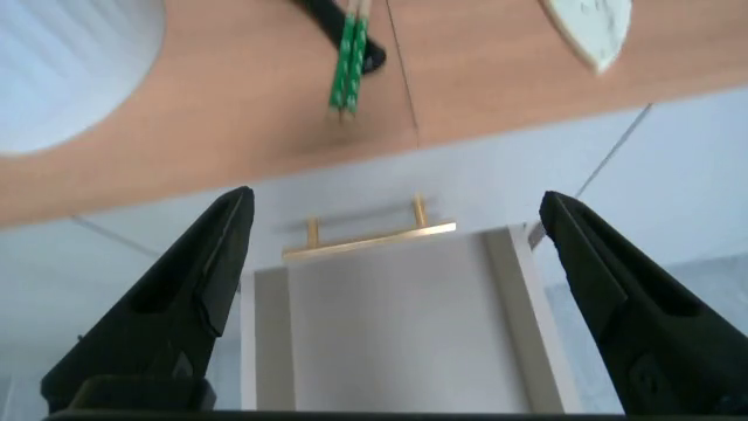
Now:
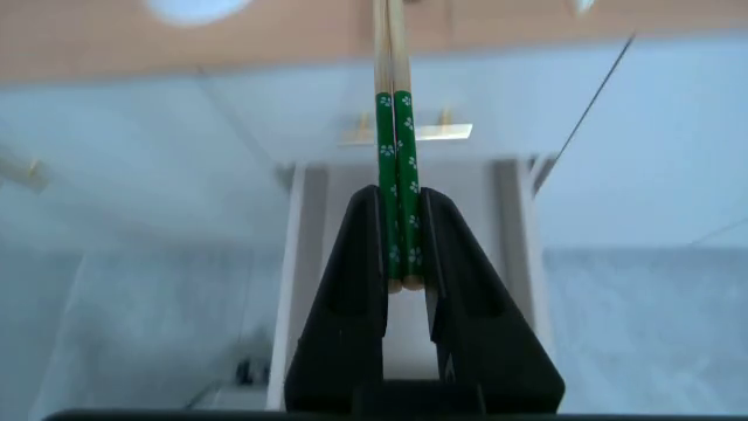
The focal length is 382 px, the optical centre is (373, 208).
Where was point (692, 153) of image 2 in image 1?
[706, 193]
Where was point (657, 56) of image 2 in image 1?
[685, 112]
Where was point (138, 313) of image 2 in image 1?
out of view
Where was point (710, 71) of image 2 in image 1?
[745, 118]
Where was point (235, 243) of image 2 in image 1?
hidden
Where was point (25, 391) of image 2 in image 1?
out of view
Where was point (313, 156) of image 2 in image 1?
[259, 263]
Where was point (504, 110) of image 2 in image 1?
[491, 189]
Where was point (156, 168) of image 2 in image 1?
[56, 306]
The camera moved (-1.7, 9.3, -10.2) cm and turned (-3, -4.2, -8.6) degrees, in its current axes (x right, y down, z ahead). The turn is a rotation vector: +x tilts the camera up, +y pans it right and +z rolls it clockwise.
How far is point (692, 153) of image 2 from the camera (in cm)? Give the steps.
Same point in image 1: (706, 193)
Lens distortion: small
With the camera's turn undone = (706, 193) rotated by (3, 4.2, 8.6) degrees = (759, 227)
Parallax in y = 227 − 153 = 74 px
Pixels from centre = 227 − 208 = 19 px
Depth = (focal length × move down − pixels from centre × move ahead) / parallax = (382 × 9.3 − 19 × (-10.2)) / 74 = (3552.6 − (-193.8)) / 74 = 3746.4 / 74 = 50.6 cm
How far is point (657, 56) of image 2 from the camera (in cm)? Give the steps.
Same point in image 1: (685, 112)
Lens distortion: small
With the camera's turn undone = (685, 112) rotated by (3, 4.2, 8.6) degrees = (753, 137)
Parallax in x = 753 − 657 = 96 px
Pixels from centre = 753 − 373 = 380 px
Depth = (focal length × move right − pixels from centre × move ahead) / parallax = (382 × (-1.7) − 380 × (-10.2)) / 96 = (-649.4 − (-3876)) / 96 = 3226.6 / 96 = 33.6 cm
